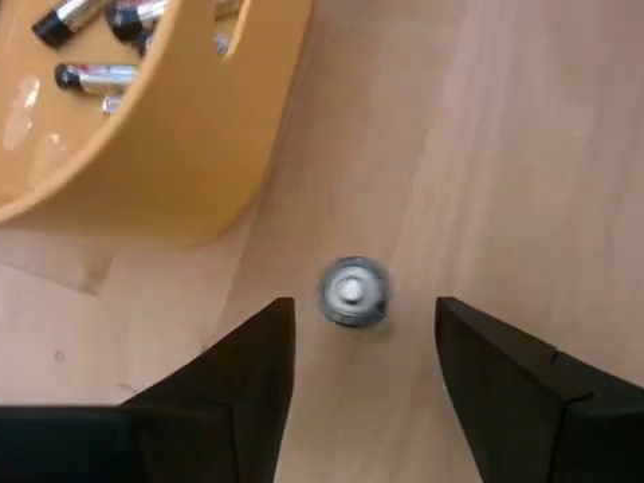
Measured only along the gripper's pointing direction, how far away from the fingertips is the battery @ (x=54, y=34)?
9.1 cm
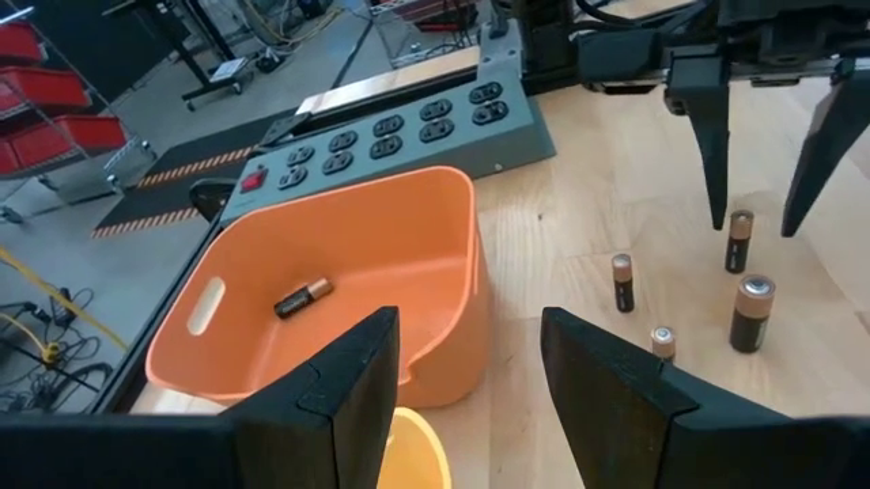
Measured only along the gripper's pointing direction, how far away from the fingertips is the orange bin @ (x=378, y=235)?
21.9 cm
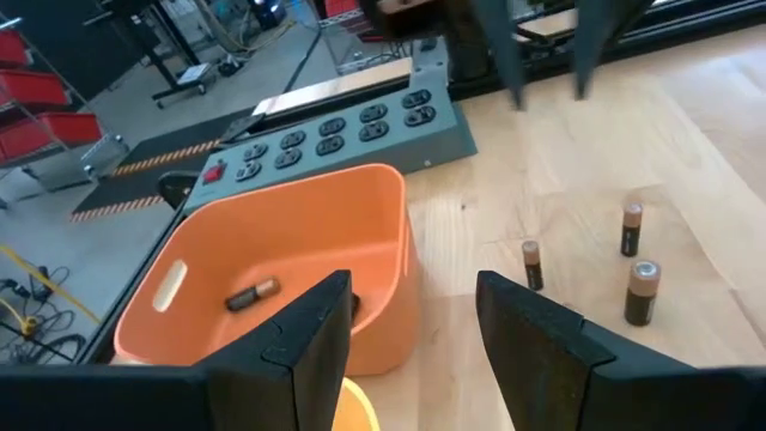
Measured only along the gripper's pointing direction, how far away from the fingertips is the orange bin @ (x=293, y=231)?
22.4 cm
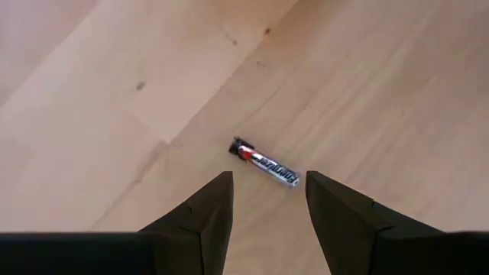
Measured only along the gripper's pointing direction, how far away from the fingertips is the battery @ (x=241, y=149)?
3.7 cm
